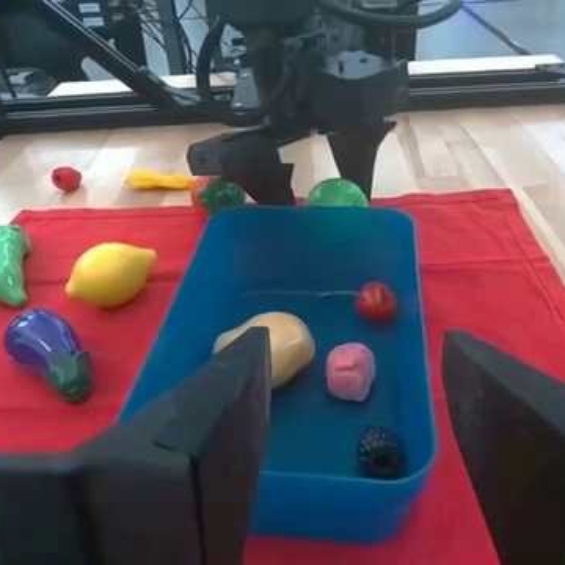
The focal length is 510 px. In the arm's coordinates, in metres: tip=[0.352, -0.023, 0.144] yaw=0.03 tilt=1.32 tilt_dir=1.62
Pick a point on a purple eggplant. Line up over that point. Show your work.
Purple eggplant: at (46, 352)
Spot straight below the gripper: below the picture
Gap right in the picture ≈ -0.169 m
Gap up in the picture ≈ 0.136 m
Picture right, in the arm's axes = (cos(yaw), sin(yaw)) = (cos(0.03), sin(0.03)) = (1.000, 0.030)
Picture up, in the arm's axes = (-sin(yaw), cos(yaw)) = (-0.030, 1.000)
Move = gap right × picture right + gap up × picture up = -0.169 × (1.000, 0.030) + 0.136 × (-0.030, 1.000) = (-0.173, 0.131) m
Target = tip + move = (0.352, -0.023) + (-0.173, 0.131) = (0.179, 0.108) m
Length of the move = √((-0.173)² + 0.131²) = 0.217 m
Lined up to begin with (within 0.02 m)? 0.217 ≥ 0.02, so no
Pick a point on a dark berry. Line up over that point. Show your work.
Dark berry: at (380, 448)
Spot straight below the gripper: below the picture
Gap right in the picture ≈ 0.018 m
Gap up in the picture ≈ 0.074 m
Picture right, in the arm's axes = (cos(yaw), sin(yaw)) = (cos(0.03), sin(0.03)) = (1.000, 0.030)
Picture up, in the arm's axes = (-sin(yaw), cos(yaw)) = (-0.030, 1.000)
Move = gap right × picture right + gap up × picture up = 0.018 × (1.000, 0.030) + 0.074 × (-0.030, 1.000) = (0.016, 0.075) m
Target = tip + move = (0.352, -0.023) + (0.016, 0.075) = (0.368, 0.052) m
Length of the move = √(0.016² + 0.075²) = 0.077 m
Lined up to begin with (within 0.02 m)? 0.077 ≥ 0.02, so no
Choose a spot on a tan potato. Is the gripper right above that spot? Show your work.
Tan potato: at (294, 346)
Spot straight below the gripper: below the picture
Gap right in the picture ≈ -0.024 m
Gap up in the picture ≈ 0.128 m
Picture right, in the arm's axes = (cos(yaw), sin(yaw)) = (cos(0.03), sin(0.03)) = (1.000, 0.030)
Picture up, in the arm's axes = (-sin(yaw), cos(yaw)) = (-0.030, 1.000)
Move = gap right × picture right + gap up × picture up = -0.024 × (1.000, 0.030) + 0.128 × (-0.030, 1.000) = (-0.028, 0.127) m
Target = tip + move = (0.352, -0.023) + (-0.028, 0.127) = (0.324, 0.104) m
Length of the move = √((-0.028)² + 0.127²) = 0.130 m
Lined up (within 0.02 m)? 0.130 ≥ 0.02, so no
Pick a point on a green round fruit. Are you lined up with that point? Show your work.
Green round fruit: at (335, 193)
Spot straight below the gripper: below the picture
Gap right in the picture ≈ 0.004 m
Gap up in the picture ≈ 0.266 m
Picture right, in the arm's axes = (cos(yaw), sin(yaw)) = (cos(0.03), sin(0.03)) = (1.000, 0.030)
Picture up, in the arm's axes = (-sin(yaw), cos(yaw)) = (-0.030, 1.000)
Move = gap right × picture right + gap up × picture up = 0.004 × (1.000, 0.030) + 0.266 × (-0.030, 1.000) = (-0.004, 0.266) m
Target = tip + move = (0.352, -0.023) + (-0.004, 0.266) = (0.348, 0.243) m
Length of the move = √((-0.004)² + 0.266²) = 0.266 m
Lined up (within 0.02 m)? 0.266 ≥ 0.02, so no
